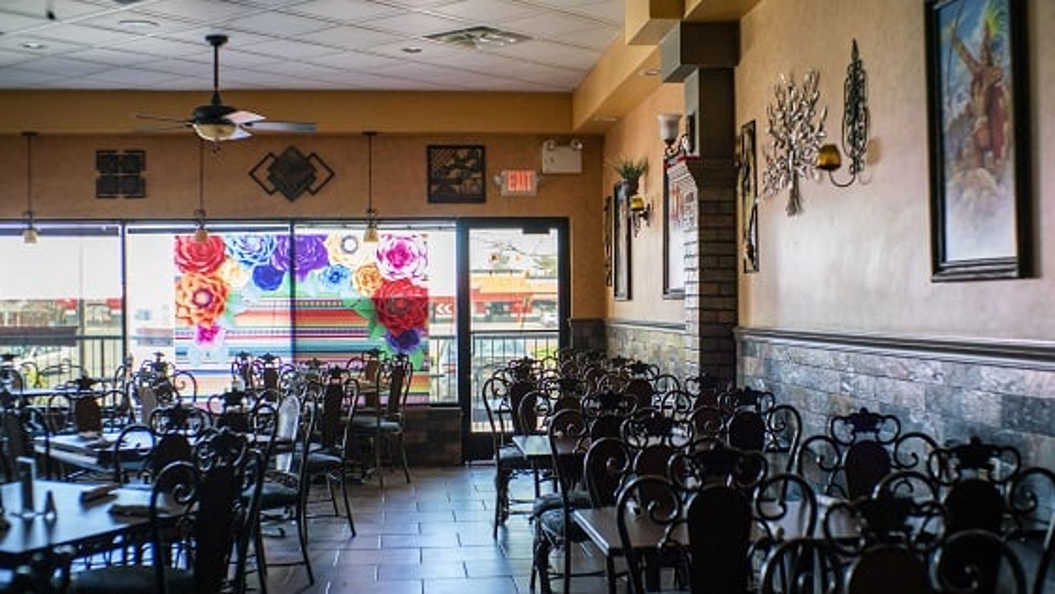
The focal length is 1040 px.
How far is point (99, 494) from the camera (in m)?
3.949
